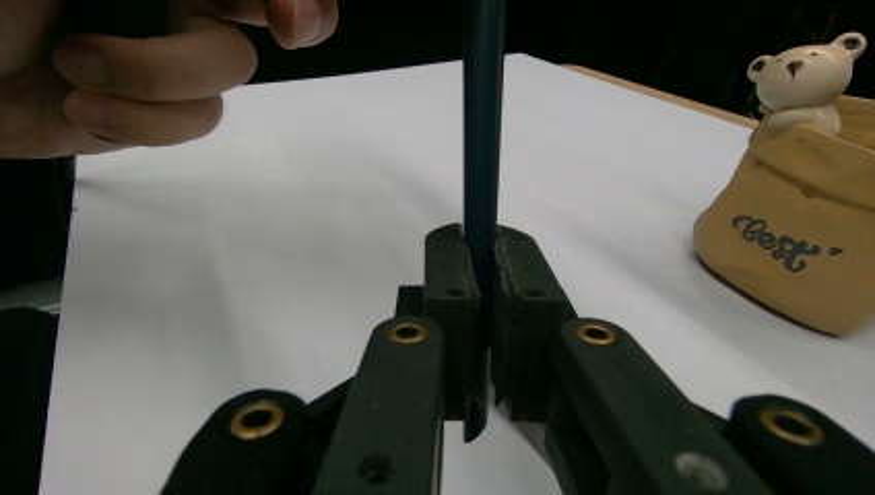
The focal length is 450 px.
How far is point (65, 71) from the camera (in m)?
0.12
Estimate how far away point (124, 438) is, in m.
0.14
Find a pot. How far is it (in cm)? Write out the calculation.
Location: (799, 238)
Opposite edges: (784, 52), (784, 314)
Span in the image = 314 - 52 = 262 px
Real span ~ 10.5 cm
Depth = focal length * real span / span in the image = 450 * 10.5 / 262 = 18.0 cm
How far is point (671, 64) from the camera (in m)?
1.28
